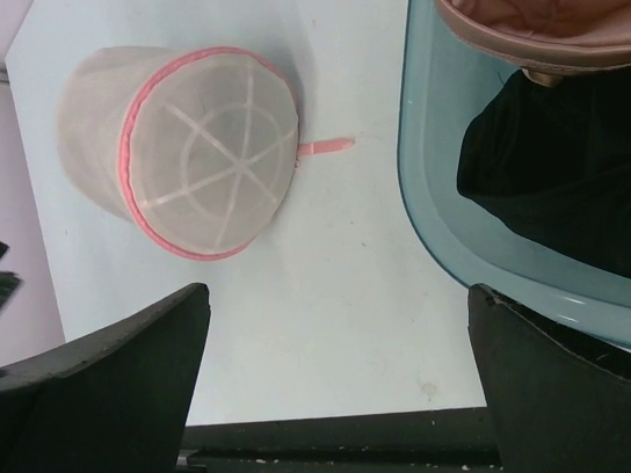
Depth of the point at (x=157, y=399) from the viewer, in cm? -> 10.9
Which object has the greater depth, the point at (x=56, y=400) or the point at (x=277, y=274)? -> point at (x=277, y=274)
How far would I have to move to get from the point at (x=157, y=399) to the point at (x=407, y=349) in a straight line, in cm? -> 26.5
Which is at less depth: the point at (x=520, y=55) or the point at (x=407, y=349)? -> point at (x=520, y=55)
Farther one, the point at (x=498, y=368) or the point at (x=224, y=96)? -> point at (x=224, y=96)
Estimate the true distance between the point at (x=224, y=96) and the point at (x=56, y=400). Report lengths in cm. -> 28.9
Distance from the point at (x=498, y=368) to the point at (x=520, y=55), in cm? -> 11.3
